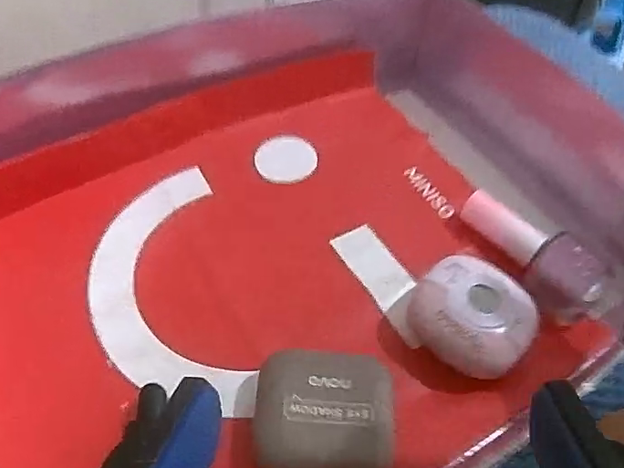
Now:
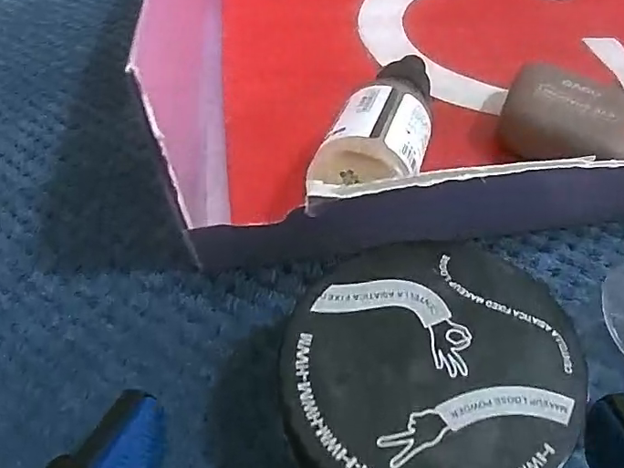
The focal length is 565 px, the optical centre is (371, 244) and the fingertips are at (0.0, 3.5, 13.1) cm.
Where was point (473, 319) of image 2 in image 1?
out of view
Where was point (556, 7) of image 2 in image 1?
[297, 196]
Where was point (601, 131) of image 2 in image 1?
[357, 444]
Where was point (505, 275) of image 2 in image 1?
out of view
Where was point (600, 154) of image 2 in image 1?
out of view
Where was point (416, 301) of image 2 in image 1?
out of view
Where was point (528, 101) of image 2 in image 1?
[279, 429]
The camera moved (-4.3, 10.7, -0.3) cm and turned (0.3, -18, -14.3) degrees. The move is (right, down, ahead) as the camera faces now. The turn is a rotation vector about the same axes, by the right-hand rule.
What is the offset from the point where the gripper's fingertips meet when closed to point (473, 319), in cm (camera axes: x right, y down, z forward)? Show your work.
Same point in image 1: out of view, so can't triangulate
Depth ~ 11.6 cm
Right of the camera = (x - centre x) * depth / focal length = (473 - 371) * 11.6 / 565 = 2.1 cm
Down from the camera = (y - centre y) * depth / focal length = (319 - 244) * 11.6 / 565 = 1.5 cm
Offset = (right, down, depth) - fingertips = (2.1, 1.5, 11.6) - (0.0, 3.5, 13.1) = (2.1, -2.0, -1.5) cm
Between the fingers? no
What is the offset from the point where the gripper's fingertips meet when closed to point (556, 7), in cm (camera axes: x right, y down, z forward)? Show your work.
Same point in image 1: (297, 196)
Lens distortion: too large to triangulate
Depth ~ 27.0 cm
Right of the camera ~ 9.8 cm
Down from the camera ~ -12.6 cm
Offset = (right, down, depth) - fingertips = (9.8, -12.6, 27.0) - (0.0, 3.5, 13.1) = (9.8, -16.1, 13.9) cm
Between the fingers? no
